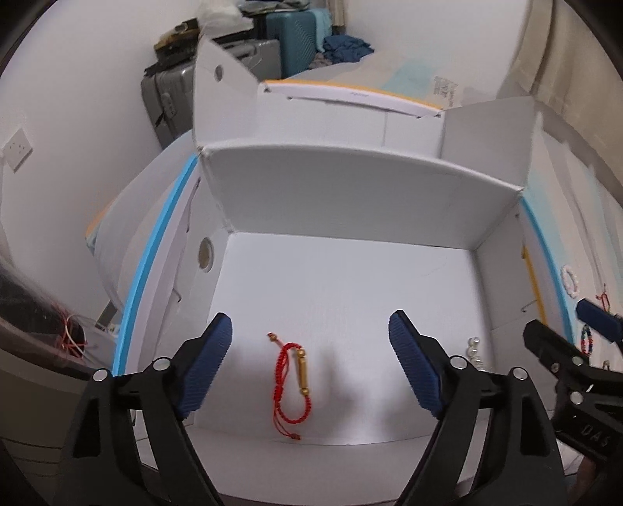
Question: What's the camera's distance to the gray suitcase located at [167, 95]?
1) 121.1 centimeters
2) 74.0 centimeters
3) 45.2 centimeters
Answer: 3)

